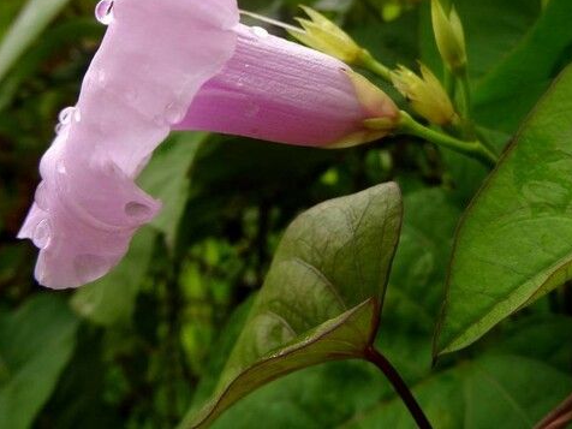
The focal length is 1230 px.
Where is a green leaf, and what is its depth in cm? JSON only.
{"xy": [315, 295], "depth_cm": 18.0}
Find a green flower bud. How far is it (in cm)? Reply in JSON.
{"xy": [448, 36], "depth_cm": 19.4}
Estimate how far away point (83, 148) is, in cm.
16.7
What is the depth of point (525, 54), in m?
0.21
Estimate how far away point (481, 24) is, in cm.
23.9
